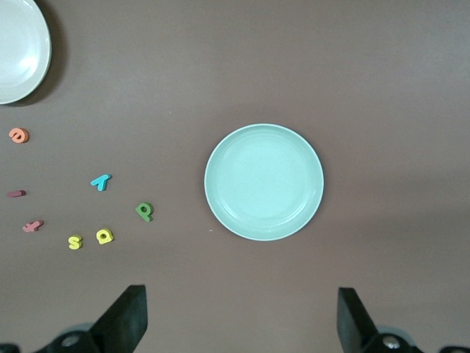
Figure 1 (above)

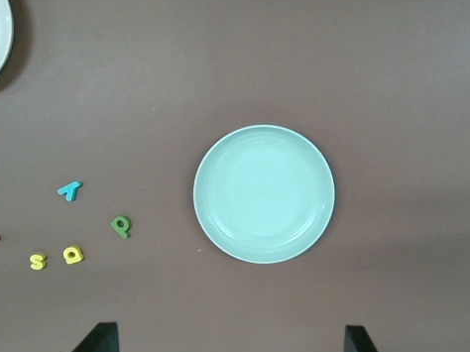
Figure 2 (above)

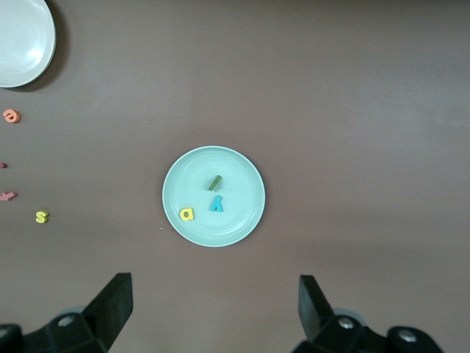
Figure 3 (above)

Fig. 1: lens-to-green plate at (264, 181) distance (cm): 56
